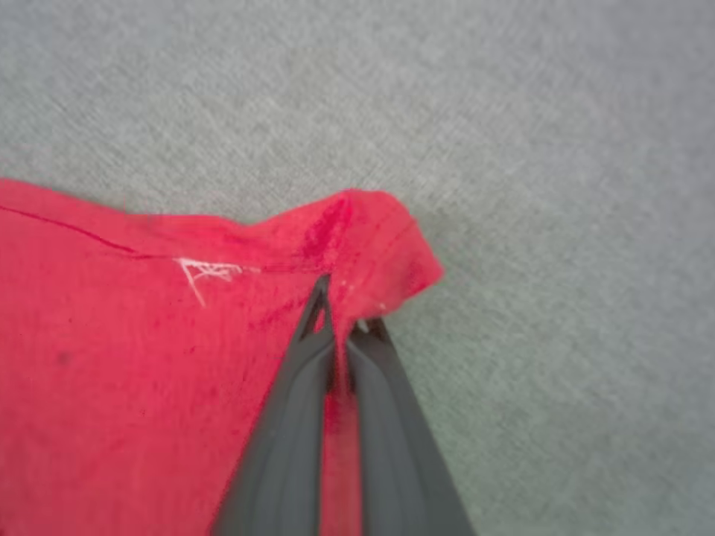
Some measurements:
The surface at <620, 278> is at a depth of one hundred thirty-four millimetres.
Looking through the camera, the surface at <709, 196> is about one hundred forty-four millimetres away.
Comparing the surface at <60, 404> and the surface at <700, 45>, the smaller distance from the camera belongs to the surface at <60, 404>.
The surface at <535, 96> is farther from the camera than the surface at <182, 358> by thirty millimetres.
